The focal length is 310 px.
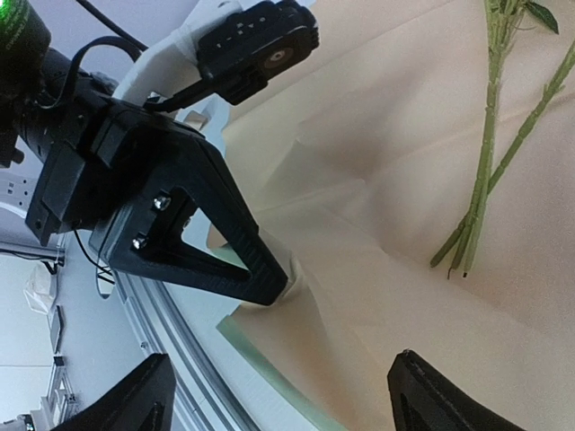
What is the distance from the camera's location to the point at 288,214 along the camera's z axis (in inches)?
11.71

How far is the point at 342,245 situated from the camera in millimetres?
258

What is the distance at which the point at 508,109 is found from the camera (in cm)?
18.8

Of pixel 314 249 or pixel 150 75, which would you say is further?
pixel 314 249

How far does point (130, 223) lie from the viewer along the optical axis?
4.79 inches

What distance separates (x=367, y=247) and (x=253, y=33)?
7.30 inches

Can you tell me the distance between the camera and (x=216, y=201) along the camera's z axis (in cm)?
12.2

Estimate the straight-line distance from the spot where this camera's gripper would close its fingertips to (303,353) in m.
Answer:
0.03

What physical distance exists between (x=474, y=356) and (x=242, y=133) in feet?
1.07

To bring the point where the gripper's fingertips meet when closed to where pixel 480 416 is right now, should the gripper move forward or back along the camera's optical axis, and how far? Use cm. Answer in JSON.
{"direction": "back", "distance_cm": 4.3}

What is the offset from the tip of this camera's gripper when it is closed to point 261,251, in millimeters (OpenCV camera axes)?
(-10, -36, 36)

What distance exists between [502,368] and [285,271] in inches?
6.99

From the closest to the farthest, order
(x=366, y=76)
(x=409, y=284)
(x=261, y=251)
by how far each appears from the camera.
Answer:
(x=261, y=251) < (x=409, y=284) < (x=366, y=76)

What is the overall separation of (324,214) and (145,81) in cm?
19.3

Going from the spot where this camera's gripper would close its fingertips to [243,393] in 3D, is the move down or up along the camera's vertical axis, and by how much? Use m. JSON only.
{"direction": "down", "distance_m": 0.136}

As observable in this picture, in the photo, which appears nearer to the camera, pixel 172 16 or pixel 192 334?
pixel 192 334

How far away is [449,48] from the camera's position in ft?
0.73

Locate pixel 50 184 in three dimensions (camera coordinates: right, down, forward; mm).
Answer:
(-88, -12, 95)

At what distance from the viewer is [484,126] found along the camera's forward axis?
199 millimetres

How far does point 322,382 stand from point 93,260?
1.925ft

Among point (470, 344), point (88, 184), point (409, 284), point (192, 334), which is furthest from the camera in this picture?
point (192, 334)

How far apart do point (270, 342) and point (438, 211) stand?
163 millimetres

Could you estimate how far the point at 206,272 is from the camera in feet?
0.43

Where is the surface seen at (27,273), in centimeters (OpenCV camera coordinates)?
(-71.0, 16.1, 65.5)

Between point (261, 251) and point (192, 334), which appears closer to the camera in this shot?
point (261, 251)

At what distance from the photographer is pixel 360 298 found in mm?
239

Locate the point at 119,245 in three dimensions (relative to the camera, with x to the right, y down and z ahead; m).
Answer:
(-0.071, 0.013, 0.123)
